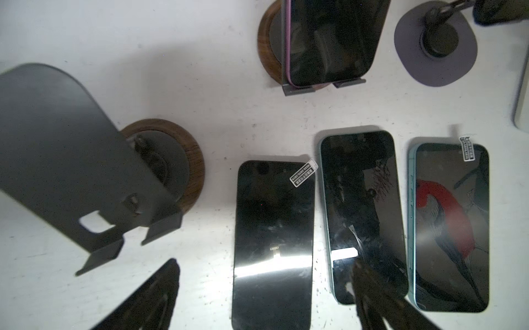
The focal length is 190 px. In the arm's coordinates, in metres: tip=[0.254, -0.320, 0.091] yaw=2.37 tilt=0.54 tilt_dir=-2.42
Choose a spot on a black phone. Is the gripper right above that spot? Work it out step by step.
Black phone: pixel (274, 217)
Where the gripper would land: (257, 226)
Offset right in the image ≈ 0.015 m
Offset up in the image ≈ 0.008 m
Image right, in the arm's axes = (cos(yaw), sin(yaw)) = (cos(2.37), sin(2.37)) = (-0.717, 0.697)
Image up, in the arm's axes = (-sin(yaw), cos(yaw)) = (-0.697, -0.717)
Move = offset right × image right + offset up × image up = 0.015 × (-0.717, 0.697) + 0.008 × (-0.697, -0.717) = (-0.016, 0.005) m
Target = tip + move = (0.254, -0.320) + (-0.016, 0.005) = (0.238, -0.315) m
Distance to move = √((-0.016)² + 0.005²) = 0.017 m
Lined up (within 0.02 m)? 0.017 < 0.02, so yes
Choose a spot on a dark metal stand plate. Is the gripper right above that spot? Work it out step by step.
Dark metal stand plate: pixel (72, 171)
Where the gripper would land: (257, 226)
Offset right in the image ≈ -0.095 m
Offset up in the image ≈ 0.046 m
Image right, in the arm's axes = (cos(yaw), sin(yaw)) = (cos(2.37), sin(2.37)) = (-0.717, 0.697)
Image up, in the arm's axes = (-sin(yaw), cos(yaw)) = (-0.697, -0.717)
Move = offset right × image right + offset up × image up = -0.095 × (-0.717, 0.697) + 0.046 × (-0.697, -0.717) = (0.036, -0.099) m
Target = tip + move = (0.254, -0.320) + (0.036, -0.099) = (0.290, -0.419) m
Distance to move = √(0.036² + (-0.099)²) = 0.105 m
Lined up (within 0.02 m)? 0.105 ≥ 0.02, so no
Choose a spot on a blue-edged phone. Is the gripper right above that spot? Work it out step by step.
Blue-edged phone: pixel (447, 181)
Where the gripper would land: (257, 226)
Offset right in the image ≈ 0.179 m
Offset up in the image ≈ 0.036 m
Image right, in the arm's axes = (cos(yaw), sin(yaw)) = (cos(2.37), sin(2.37)) = (-0.717, 0.697)
Image up, in the arm's axes = (-sin(yaw), cos(yaw)) = (-0.697, -0.717)
Move = offset right × image right + offset up × image up = 0.179 × (-0.717, 0.697) + 0.036 × (-0.697, -0.717) = (-0.153, 0.099) m
Target = tip + move = (0.254, -0.320) + (-0.153, 0.099) = (0.101, -0.221) m
Distance to move = √((-0.153)² + 0.099²) = 0.182 m
Lined up (within 0.02 m)? 0.182 ≥ 0.02, so no
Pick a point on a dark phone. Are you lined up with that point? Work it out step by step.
Dark phone: pixel (333, 31)
Where the gripper would land: (257, 226)
Offset right in the image ≈ 0.052 m
Offset up in the image ≈ 0.137 m
Image right, in the arm's axes = (cos(yaw), sin(yaw)) = (cos(2.37), sin(2.37)) = (-0.717, 0.697)
Image up, in the arm's axes = (-sin(yaw), cos(yaw)) = (-0.697, -0.717)
Move = offset right × image right + offset up × image up = 0.052 × (-0.717, 0.697) + 0.137 × (-0.697, -0.717) = (-0.133, -0.062) m
Target = tip + move = (0.254, -0.320) + (-0.133, -0.062) = (0.121, -0.382) m
Distance to move = √((-0.133)² + (-0.062)²) = 0.147 m
Lined up (within 0.02 m)? 0.147 ≥ 0.02, so no
